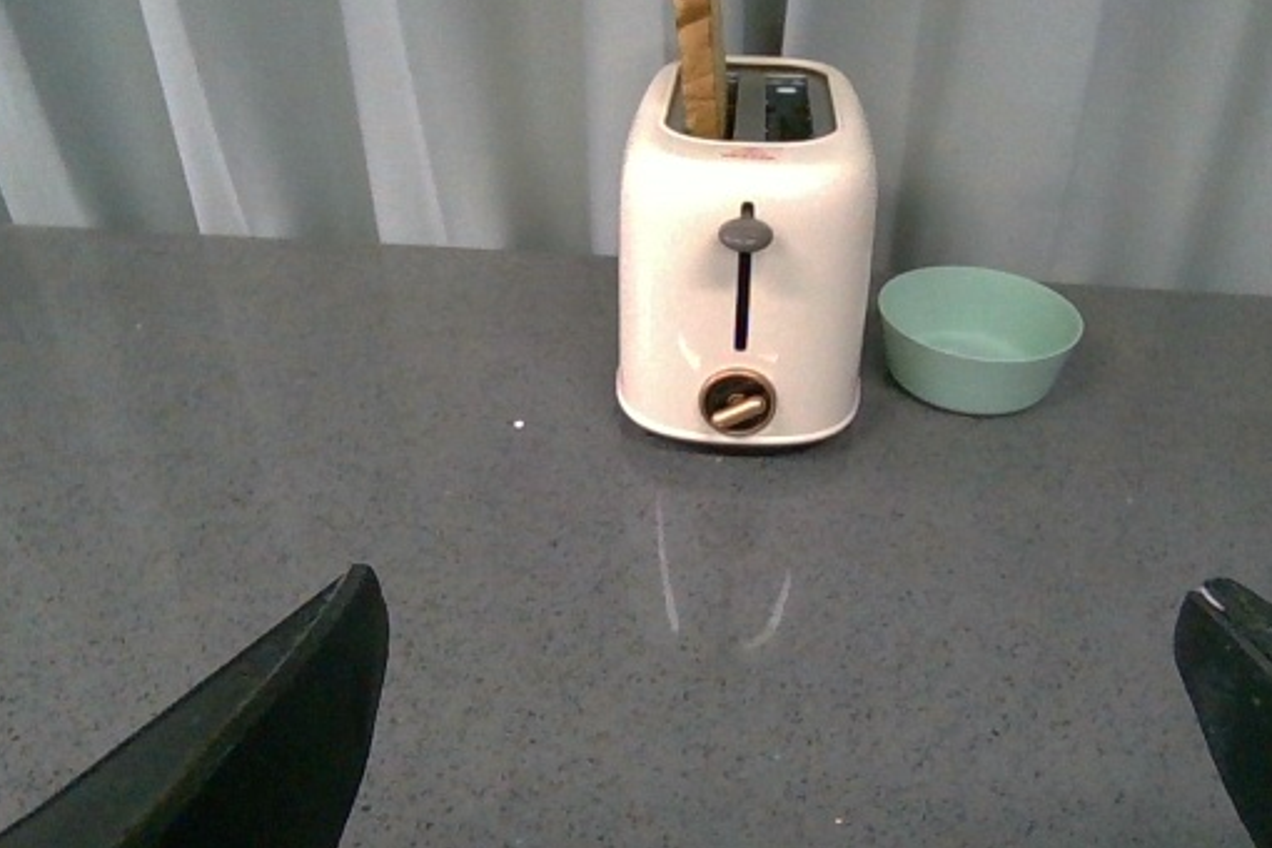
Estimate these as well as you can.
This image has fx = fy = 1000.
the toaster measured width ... 0.122 m
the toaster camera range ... 0.449 m
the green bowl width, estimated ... 0.112 m
